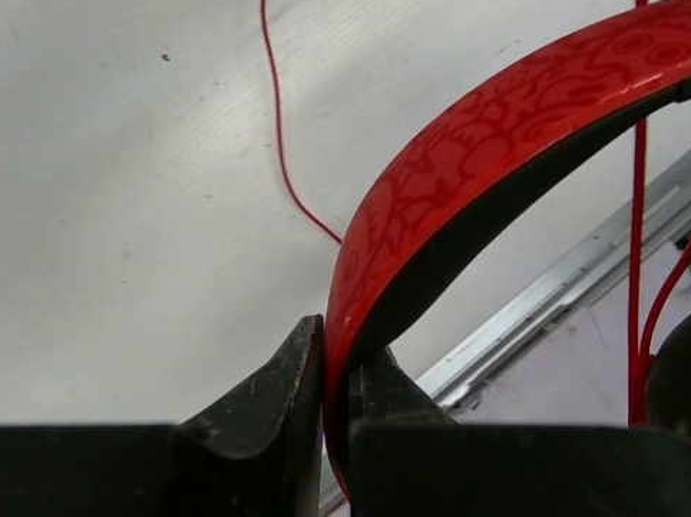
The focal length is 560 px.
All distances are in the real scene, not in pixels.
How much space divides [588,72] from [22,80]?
1.214 ft

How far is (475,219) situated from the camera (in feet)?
0.31

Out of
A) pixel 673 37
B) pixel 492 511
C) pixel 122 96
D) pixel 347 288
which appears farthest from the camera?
pixel 122 96

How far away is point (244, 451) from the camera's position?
6.4cm

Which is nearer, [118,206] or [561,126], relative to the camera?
[561,126]

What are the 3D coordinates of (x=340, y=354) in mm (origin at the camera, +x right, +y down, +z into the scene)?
(-1, 18, 107)

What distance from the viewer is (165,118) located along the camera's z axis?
0.38 metres

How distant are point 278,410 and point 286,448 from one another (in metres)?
0.01

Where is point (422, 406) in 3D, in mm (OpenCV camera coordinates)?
(12, 23, 87)

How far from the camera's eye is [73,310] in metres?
0.38

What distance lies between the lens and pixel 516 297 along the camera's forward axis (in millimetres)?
433

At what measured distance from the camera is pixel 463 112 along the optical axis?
0.10 metres

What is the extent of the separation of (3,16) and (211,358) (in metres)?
0.25

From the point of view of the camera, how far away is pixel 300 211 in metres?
0.40

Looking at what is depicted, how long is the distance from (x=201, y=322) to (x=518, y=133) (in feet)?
1.10

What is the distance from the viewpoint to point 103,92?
1.203 feet

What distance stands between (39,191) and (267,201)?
0.15 metres

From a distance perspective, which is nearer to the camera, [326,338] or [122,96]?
[326,338]

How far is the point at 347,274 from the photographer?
111 millimetres

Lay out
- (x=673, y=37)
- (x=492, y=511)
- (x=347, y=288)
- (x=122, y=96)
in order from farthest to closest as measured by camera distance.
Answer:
(x=122, y=96)
(x=347, y=288)
(x=673, y=37)
(x=492, y=511)

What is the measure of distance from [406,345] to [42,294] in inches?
10.00

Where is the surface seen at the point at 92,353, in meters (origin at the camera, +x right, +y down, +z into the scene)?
(-0.172, 0.064, 0.384)

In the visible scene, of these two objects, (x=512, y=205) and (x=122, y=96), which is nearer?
(x=512, y=205)
